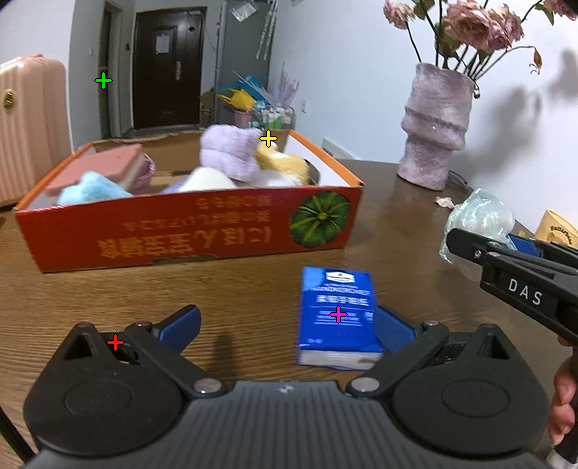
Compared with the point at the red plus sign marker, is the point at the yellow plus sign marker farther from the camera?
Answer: Yes
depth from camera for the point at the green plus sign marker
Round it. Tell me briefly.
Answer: Looks like 245cm.
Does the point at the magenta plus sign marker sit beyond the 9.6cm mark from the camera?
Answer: Yes
